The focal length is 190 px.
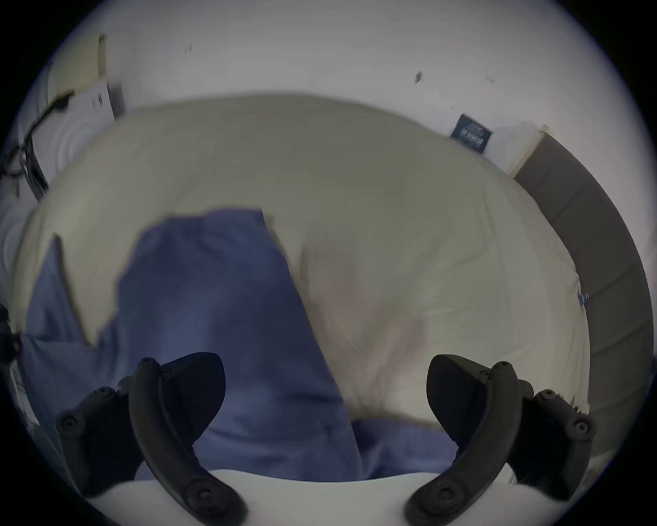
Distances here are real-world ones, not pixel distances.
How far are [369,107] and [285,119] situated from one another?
0.837 ft

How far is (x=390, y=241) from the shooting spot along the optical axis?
172 mm

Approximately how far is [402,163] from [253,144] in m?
0.212

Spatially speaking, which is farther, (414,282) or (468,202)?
(468,202)

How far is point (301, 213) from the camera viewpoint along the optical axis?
0.173 meters

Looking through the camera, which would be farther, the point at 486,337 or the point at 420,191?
the point at 420,191

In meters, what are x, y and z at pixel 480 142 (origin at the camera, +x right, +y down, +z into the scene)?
(0.625, -0.499, 0.533)

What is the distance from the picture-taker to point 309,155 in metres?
0.219

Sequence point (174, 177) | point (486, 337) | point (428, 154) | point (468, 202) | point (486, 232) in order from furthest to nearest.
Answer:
point (428, 154)
point (468, 202)
point (486, 232)
point (174, 177)
point (486, 337)

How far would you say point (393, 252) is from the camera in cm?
16.8

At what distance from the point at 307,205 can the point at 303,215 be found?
1.4 centimetres

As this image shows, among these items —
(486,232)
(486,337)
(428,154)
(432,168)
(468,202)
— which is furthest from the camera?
(428,154)

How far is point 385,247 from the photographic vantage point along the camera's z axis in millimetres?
169

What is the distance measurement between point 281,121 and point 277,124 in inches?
0.64

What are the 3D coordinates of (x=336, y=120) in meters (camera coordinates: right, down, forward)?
(0.014, -0.256, 0.288)

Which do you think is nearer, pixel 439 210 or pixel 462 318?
pixel 462 318

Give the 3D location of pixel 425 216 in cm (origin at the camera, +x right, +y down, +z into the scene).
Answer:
(10.6, -5.1, 19.3)

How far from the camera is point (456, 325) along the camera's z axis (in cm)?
14.5

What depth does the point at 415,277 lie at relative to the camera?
0.525 ft

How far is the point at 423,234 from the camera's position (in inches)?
7.05

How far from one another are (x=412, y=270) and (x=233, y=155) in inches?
9.64

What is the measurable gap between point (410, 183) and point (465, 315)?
16.7 cm

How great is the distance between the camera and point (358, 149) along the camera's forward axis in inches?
9.40
